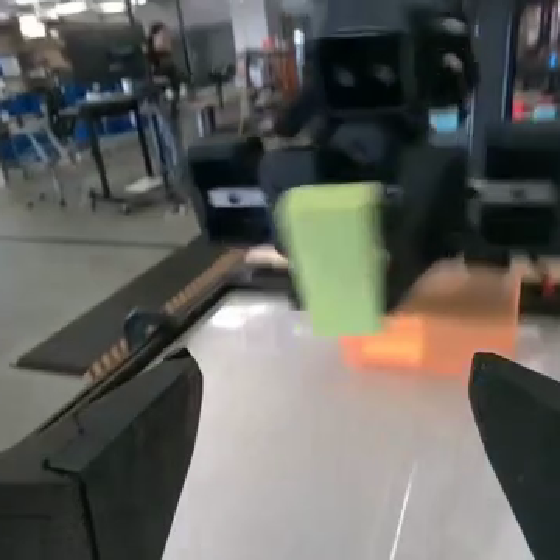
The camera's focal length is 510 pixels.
Width of the yellow-green block seen at [327, 212] please.
Answer:
3.3 cm
Camera distance of the yellow-green block seen at [327, 212]?
Answer:
17.0 cm
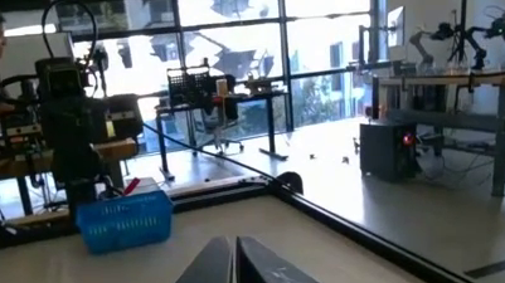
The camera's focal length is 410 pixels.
Width of the blue bin seen at [121, 223] please.
Answer:
7.8 cm
Camera distance of the blue bin seen at [121, 223]?
Answer:
62.0 cm
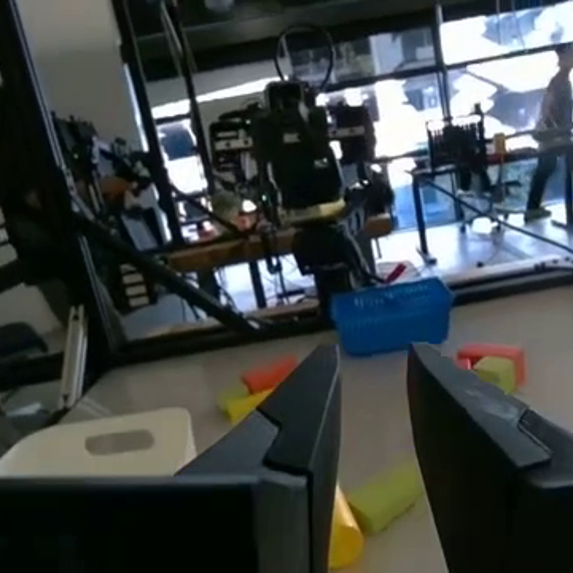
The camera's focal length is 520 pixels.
Camera distance of the light green block seen at [495, 368]?
Answer:
48.1 cm
